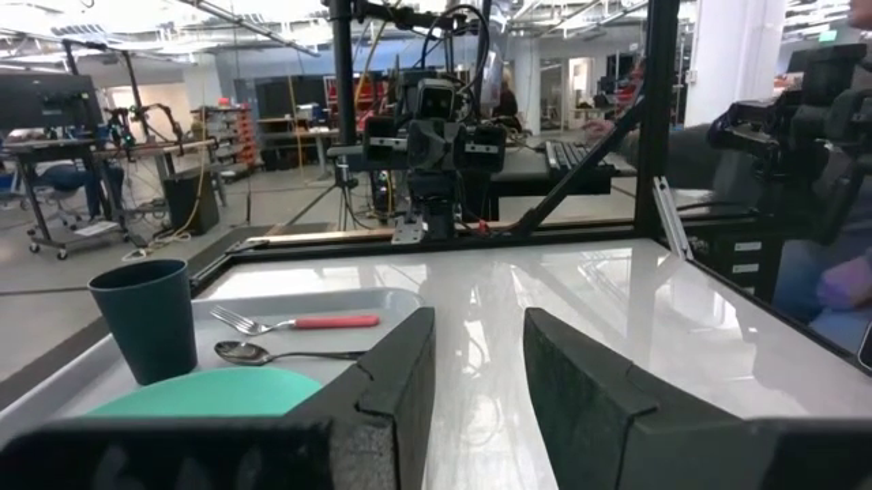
Along the tool axis, the dark cup sits beyond the tool tip by 24.7 cm.
Along the tool axis, the fork sits beyond the tool tip by 31.7 cm.
Seen from the wrist camera, the fork is offset from the fingertips by 22.2 cm to the left.
To grasp the dark cup, the jaws have to slide left.
